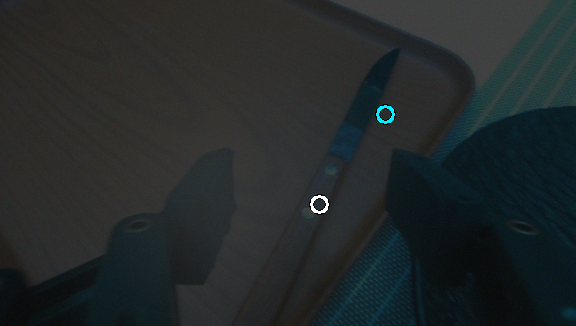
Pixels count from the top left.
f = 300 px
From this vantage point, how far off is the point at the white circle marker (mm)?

142 mm, roughly.

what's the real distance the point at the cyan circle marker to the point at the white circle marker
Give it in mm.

My estimate is 79 mm.

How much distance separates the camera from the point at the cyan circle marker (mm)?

Approximately 184 mm.

